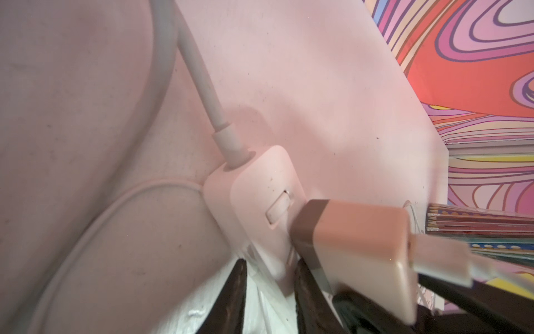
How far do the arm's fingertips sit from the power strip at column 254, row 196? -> Close to 1.5 inches.
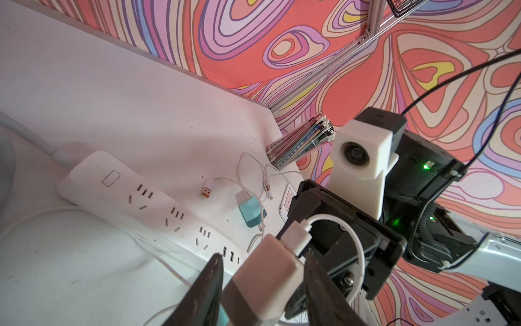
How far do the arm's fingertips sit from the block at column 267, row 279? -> Close to 0.5 inches.
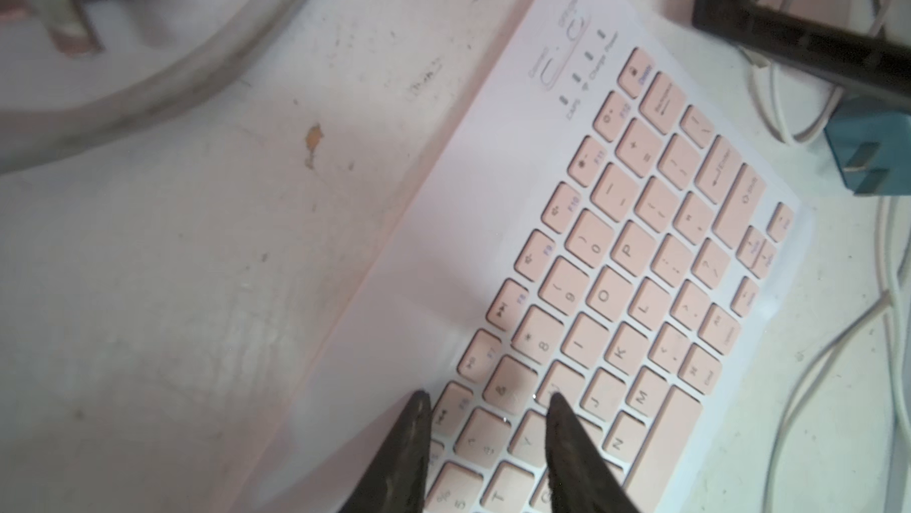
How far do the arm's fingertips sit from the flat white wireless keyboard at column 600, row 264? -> Close to 2.3 inches.
